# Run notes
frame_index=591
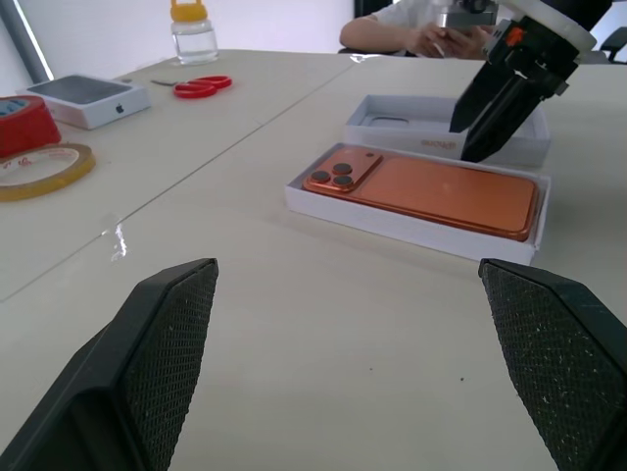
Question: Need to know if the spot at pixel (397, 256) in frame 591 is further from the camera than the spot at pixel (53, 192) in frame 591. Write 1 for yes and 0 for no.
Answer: 0

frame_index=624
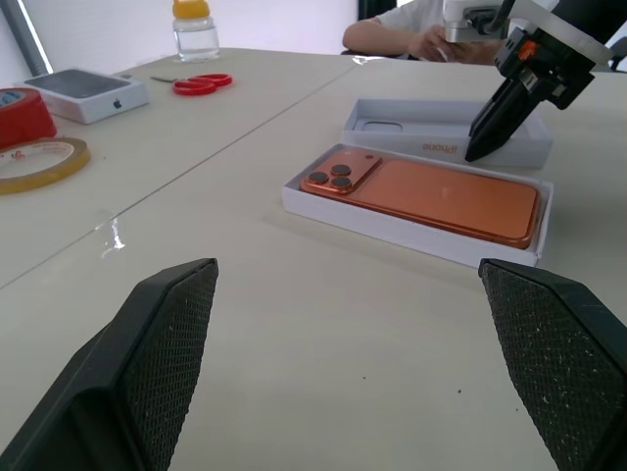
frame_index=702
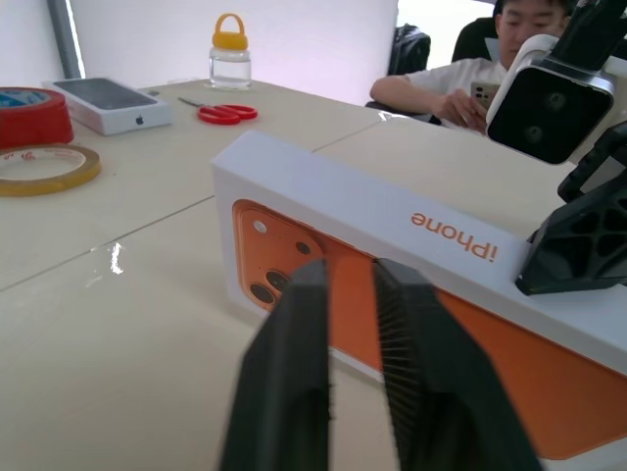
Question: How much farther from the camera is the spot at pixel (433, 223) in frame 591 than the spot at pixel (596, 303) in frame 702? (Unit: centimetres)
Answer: 12.3 centimeters

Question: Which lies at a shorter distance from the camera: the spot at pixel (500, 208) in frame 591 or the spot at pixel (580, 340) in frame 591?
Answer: the spot at pixel (580, 340) in frame 591

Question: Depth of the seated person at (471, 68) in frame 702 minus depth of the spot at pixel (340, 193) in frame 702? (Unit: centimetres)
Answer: 93.8 centimeters

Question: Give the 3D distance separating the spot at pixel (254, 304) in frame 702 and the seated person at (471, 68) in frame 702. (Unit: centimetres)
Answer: 112.1 centimeters

